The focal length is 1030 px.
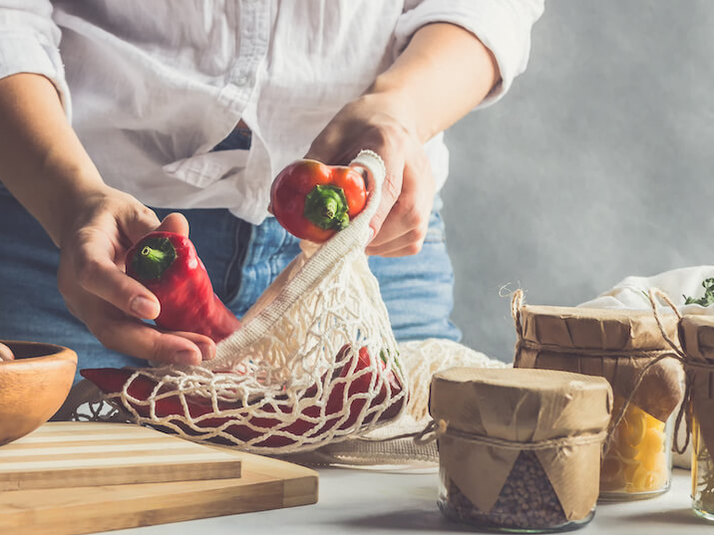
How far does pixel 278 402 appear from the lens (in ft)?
2.62

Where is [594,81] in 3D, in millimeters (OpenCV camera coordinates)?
(432, -340, 1913)

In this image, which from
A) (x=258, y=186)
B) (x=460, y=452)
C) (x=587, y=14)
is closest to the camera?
(x=460, y=452)

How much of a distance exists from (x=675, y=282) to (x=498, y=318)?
855 mm

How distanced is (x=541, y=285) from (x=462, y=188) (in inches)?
9.2

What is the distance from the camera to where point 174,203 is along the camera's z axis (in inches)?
48.5

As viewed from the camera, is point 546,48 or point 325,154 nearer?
point 325,154

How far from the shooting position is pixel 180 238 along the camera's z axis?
0.90 metres

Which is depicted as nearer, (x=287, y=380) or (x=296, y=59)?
(x=287, y=380)

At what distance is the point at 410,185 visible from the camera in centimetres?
102

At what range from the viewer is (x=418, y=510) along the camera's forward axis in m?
0.69

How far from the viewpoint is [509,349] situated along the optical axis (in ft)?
6.42

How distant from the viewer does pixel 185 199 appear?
4.01 ft

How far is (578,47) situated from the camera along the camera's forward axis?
6.25 ft

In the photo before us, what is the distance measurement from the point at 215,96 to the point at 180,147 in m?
0.09

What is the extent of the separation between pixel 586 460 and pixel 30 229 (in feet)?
2.86

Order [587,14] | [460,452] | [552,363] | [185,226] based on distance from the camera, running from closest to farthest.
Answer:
[460,452], [552,363], [185,226], [587,14]

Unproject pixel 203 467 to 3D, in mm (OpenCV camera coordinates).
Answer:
(-103, 134, 687)

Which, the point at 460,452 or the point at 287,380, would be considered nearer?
the point at 460,452

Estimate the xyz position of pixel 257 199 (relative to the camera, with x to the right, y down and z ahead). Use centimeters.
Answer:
(-12, -8, 121)

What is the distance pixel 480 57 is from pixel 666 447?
61 cm

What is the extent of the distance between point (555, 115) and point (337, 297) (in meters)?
1.19

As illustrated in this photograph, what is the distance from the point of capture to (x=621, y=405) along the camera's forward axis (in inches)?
28.6
